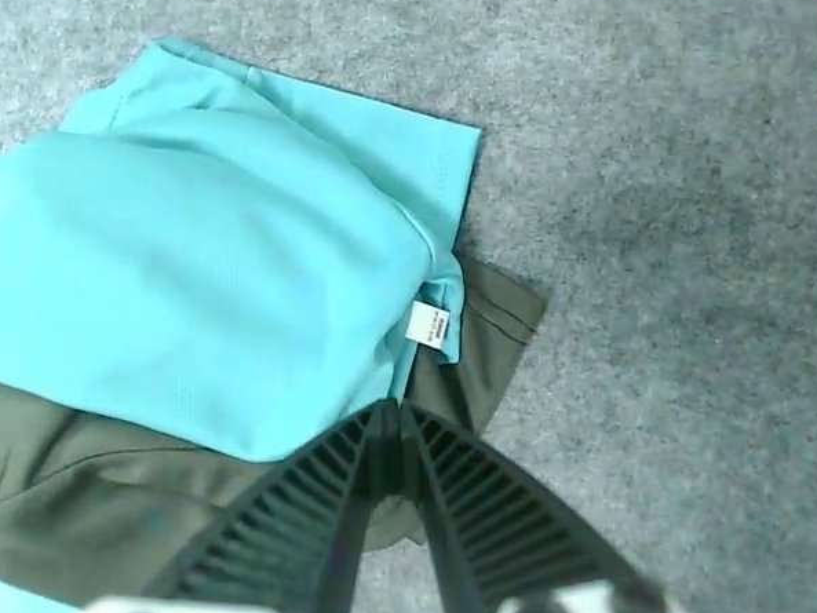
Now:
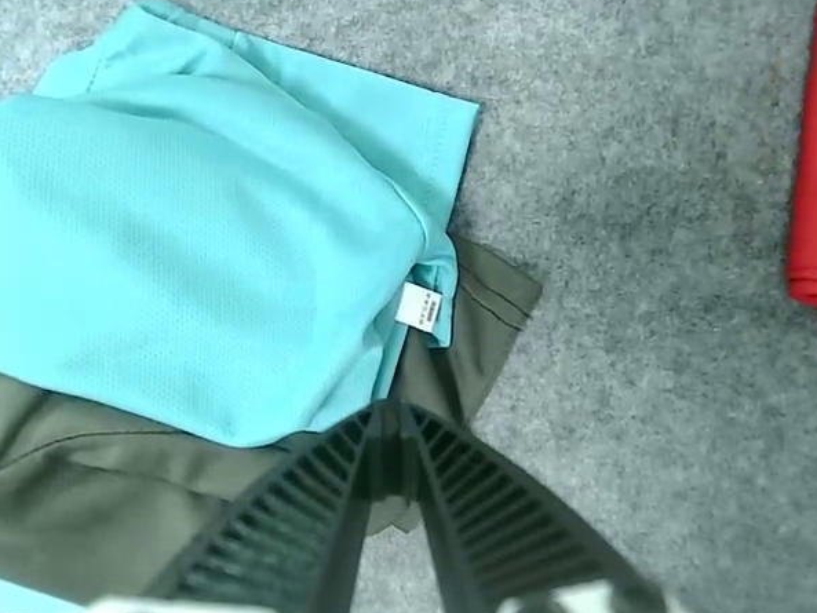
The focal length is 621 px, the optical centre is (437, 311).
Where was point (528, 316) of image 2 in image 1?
[533, 331]
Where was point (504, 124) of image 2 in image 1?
[506, 147]
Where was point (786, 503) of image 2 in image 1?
[792, 510]
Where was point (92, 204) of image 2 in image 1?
[118, 233]
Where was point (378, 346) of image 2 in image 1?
[389, 362]
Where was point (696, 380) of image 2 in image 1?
[700, 390]
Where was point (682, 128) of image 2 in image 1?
[677, 146]
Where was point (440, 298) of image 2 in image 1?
[447, 315]
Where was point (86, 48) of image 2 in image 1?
[108, 86]
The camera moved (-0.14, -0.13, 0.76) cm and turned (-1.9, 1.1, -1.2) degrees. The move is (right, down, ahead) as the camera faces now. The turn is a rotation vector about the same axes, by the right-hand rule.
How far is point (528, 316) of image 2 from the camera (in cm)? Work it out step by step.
In image 1: (533, 331)
Lens distortion: small
With the camera's turn undone = (533, 331) rotated by (1.9, -1.1, 1.2) degrees = (521, 312)
Disparity in x = 521 - 528 = -7 px, too small to triangulate
Depth by eye ≈ 21.3 cm
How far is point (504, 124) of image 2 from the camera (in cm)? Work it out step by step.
In image 1: (506, 147)
Lens distortion: small
With the camera's turn undone = (506, 147) rotated by (1.9, -1.1, 1.2) degrees = (498, 126)
Disparity in x = 498 - 504 = -6 px, too small to triangulate
Depth by eye ≈ 21.7 cm
